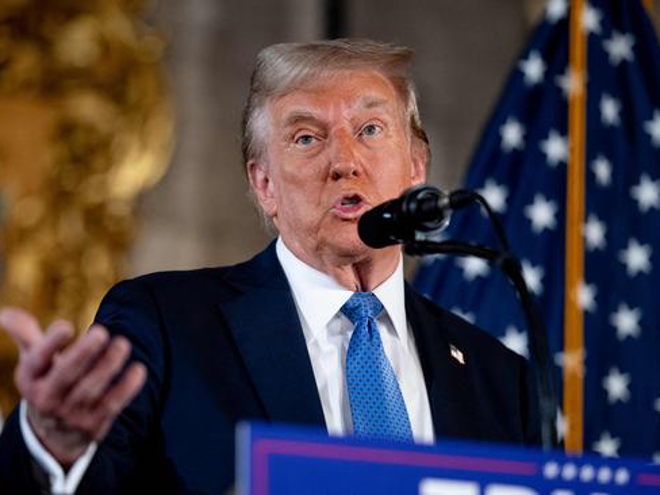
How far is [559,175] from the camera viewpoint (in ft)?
26.3

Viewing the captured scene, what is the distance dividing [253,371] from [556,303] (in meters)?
3.46

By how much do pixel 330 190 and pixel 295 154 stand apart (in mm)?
165

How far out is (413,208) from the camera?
12.1 ft

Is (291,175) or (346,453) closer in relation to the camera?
(346,453)

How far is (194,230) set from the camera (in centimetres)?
968

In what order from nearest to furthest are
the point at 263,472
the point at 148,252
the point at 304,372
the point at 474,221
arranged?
1. the point at 263,472
2. the point at 304,372
3. the point at 474,221
4. the point at 148,252

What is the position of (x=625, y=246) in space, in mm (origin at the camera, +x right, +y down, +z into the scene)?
(965, -2, 7893)

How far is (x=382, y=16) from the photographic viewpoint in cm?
1080

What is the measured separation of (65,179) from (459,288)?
1950 millimetres

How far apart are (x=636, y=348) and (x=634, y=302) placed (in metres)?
0.15

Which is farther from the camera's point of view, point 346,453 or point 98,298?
point 98,298

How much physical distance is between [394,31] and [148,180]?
1895 mm

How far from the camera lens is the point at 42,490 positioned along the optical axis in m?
3.32

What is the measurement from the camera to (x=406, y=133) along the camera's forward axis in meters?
5.21

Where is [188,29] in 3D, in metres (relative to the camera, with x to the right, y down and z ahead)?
(-0.57, -0.87, 9.66)

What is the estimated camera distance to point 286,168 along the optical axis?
498cm

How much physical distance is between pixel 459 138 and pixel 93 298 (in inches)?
98.8

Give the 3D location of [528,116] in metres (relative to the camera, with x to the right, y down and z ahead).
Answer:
(0.67, -0.44, 8.15)

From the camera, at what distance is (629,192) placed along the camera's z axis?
7.98 metres

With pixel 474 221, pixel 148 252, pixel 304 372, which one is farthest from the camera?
pixel 148 252

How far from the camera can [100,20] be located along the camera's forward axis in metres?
9.28

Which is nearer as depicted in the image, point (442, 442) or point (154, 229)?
point (442, 442)
